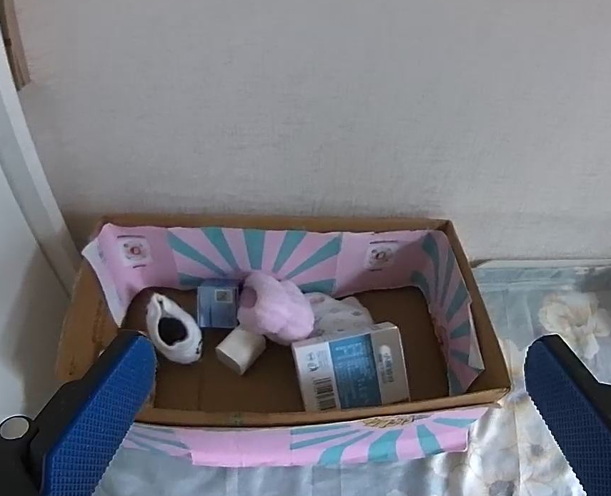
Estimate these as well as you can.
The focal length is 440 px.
### Find out if the spot at [288, 178] is farther than 20 inches from the camera
no

### I need to know if the spot at [123, 357] is closer than 6 inches to the camera.
yes

### At what distance from the camera does the spot at [556, 266] appear? Measure in inches.
15.5 inches

### For this image, determine the depth of the spot at [438, 193]. Measure in inches.
13.2 inches

### How far away does the spot at [421, 170] sit from the point where this was shot? Measure in inches.
12.6 inches

### How far does the spot at [596, 10] lie from the point of view of this shot? Measure in inches.
8.5 inches

### What's the distance to the spot at [474, 46] from the camera position? Measure in inches.
9.7 inches

### Report the point-to-point distance between the spot at [288, 178] and the spot at [438, 193]. Measure in inches.
4.7 inches

